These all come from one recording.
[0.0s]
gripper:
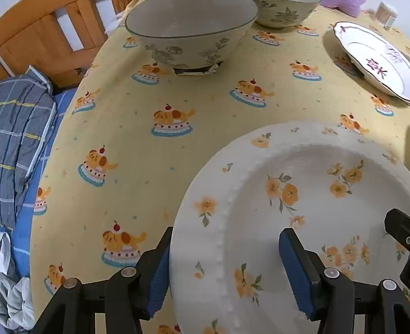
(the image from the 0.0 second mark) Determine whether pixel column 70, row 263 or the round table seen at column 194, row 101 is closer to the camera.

Pixel column 70, row 263.

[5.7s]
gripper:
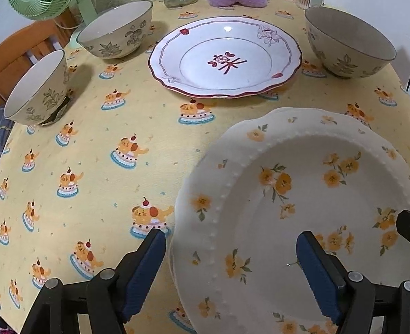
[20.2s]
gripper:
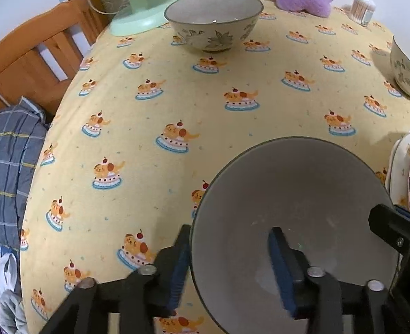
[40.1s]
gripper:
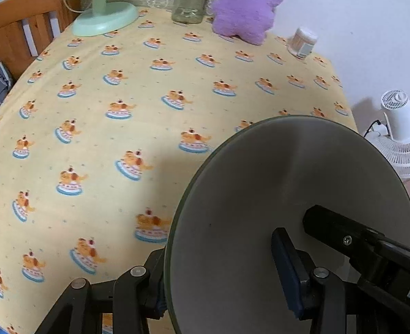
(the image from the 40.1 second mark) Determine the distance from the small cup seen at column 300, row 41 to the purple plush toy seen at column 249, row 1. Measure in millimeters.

I get 156 mm.

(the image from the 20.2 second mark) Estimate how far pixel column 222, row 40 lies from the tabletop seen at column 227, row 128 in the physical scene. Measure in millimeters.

It comes to 110 mm.

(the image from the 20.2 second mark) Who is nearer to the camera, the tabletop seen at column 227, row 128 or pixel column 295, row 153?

I'd say pixel column 295, row 153.

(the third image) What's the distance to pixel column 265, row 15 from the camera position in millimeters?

Looks like 304 mm.

